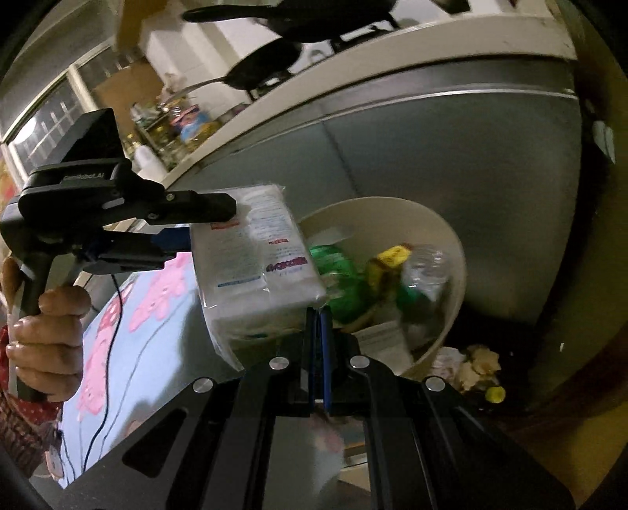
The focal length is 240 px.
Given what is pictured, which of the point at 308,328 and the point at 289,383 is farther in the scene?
the point at 308,328

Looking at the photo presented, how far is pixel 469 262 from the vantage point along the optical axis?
34.5 cm

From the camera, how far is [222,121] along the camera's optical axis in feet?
3.315

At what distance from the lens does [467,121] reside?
0.195 metres

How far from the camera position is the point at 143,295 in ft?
1.062

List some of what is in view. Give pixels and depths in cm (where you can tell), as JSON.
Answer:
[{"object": "green wrapper", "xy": [341, 274], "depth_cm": 24.6}, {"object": "clear bottle", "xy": [423, 271]}]

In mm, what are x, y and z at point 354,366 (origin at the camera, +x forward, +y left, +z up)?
(76, -13, -37)

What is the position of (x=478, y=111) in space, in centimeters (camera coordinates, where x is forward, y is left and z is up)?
(17.5, -17.1, 15.2)

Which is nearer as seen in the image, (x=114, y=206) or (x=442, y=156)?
(x=114, y=206)

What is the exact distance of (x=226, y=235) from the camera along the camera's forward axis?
0.134 metres

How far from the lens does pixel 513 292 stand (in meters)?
0.309

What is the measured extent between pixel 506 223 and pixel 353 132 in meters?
0.251

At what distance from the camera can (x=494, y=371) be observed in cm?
38.2

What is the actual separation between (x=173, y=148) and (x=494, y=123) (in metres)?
1.367

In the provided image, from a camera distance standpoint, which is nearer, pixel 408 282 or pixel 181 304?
pixel 408 282

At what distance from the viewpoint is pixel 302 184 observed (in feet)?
1.688

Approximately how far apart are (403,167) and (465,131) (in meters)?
0.114

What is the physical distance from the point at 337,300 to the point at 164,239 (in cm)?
15.5
